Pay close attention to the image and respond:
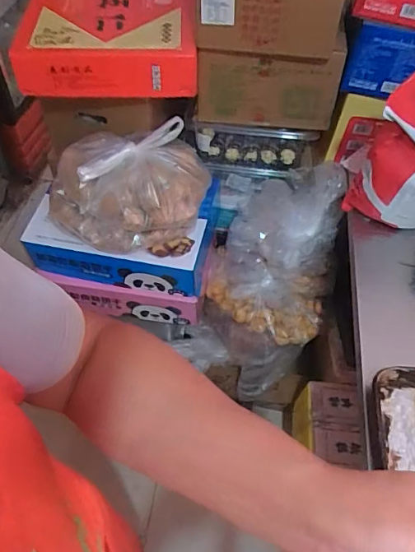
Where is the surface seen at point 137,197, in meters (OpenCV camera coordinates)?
(-0.142, -0.159, 0.948)

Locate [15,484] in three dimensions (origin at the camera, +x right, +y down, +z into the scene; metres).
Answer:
(-0.119, 0.130, 0.293)

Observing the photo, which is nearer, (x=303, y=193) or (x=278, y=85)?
(x=278, y=85)

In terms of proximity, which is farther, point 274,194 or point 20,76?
point 274,194

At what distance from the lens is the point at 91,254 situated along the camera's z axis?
40.34 inches

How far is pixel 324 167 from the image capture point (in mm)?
1050

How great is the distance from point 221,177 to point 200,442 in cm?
94.4

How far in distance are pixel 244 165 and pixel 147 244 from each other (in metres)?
0.323

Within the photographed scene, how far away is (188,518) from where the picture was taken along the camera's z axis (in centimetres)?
131.1

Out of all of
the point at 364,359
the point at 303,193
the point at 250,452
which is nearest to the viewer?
the point at 250,452

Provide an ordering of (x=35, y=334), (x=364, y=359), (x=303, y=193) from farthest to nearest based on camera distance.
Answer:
(x=303, y=193) → (x=364, y=359) → (x=35, y=334)

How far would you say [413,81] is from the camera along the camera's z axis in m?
0.680

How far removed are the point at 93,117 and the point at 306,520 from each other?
1.023 m

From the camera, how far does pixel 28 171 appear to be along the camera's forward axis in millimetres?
1931

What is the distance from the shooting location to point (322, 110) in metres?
0.975

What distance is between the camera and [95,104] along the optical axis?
106.7 centimetres

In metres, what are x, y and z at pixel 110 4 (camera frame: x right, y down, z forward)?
(-0.203, -0.571, 0.984)

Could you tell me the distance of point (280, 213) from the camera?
104.3 cm

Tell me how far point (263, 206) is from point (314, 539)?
0.874 metres

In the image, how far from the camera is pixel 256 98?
0.983 m

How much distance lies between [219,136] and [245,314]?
0.439 metres

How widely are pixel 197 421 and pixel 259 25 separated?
2.497 ft
